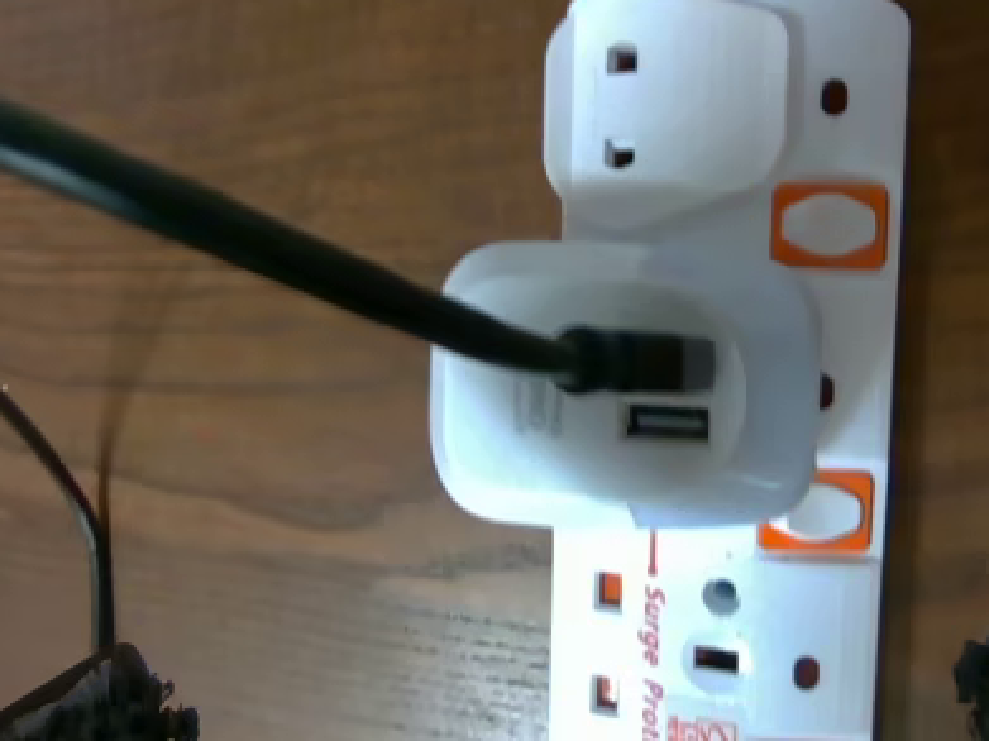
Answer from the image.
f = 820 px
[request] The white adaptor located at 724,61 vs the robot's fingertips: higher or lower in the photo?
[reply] higher
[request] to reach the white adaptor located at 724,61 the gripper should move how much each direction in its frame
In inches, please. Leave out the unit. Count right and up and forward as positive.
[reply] (1.3, 2.5, 3.6)
